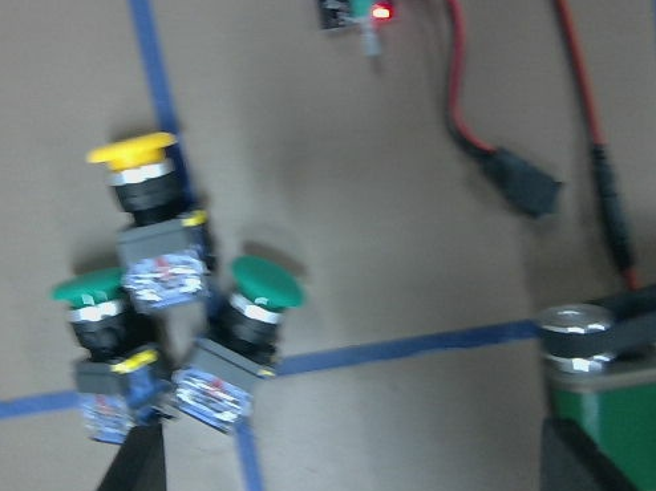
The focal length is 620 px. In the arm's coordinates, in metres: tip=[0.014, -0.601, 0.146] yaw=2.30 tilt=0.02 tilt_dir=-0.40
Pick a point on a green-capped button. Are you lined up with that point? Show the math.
Green-capped button: pixel (271, 288)
Spot straight below the gripper: (331, 291)
Gap right in the picture ≈ -0.027 m
Gap up in the picture ≈ 0.010 m
Picture right, in the arm's axes = (cos(yaw), sin(yaw)) = (cos(2.30), sin(2.30)) = (-0.666, 0.746)
Picture up, in the arm's axes = (-sin(yaw), cos(yaw)) = (-0.746, -0.666)
Move = gap right × picture right + gap up × picture up = -0.027 × (-0.666, 0.746) + 0.010 × (-0.746, -0.666) = (0.011, -0.027) m
Goal = tip + move = (0.014, -0.601) + (0.011, -0.027) = (0.025, -0.628) m
Distance to move = √(0.011² + (-0.027)²) = 0.029 m
Lined up (within 0.02 m)? 0.029 ≥ 0.02, so no
